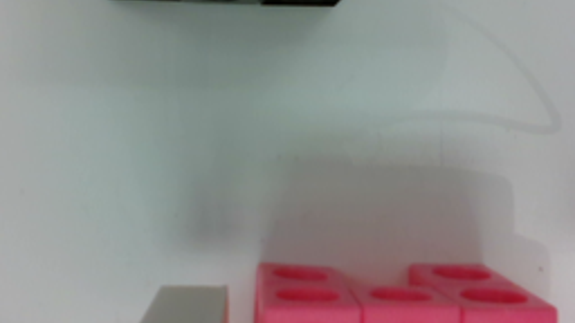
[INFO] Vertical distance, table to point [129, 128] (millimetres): 0
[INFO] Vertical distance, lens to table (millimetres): 172
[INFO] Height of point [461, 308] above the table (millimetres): 36
